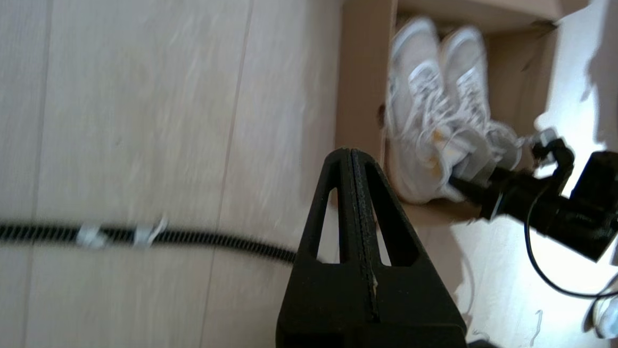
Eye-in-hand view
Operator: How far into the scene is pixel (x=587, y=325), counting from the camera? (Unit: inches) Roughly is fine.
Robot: 41 in.
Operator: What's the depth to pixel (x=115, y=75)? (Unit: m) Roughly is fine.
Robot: 0.40 m.
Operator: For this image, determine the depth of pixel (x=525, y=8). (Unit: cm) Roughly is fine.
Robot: 49 cm.
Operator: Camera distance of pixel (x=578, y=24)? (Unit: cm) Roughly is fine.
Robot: 75 cm.
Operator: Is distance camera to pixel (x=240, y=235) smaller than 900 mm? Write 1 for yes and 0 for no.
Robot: 1
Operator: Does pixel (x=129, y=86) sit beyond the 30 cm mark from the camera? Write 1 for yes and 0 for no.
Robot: 1
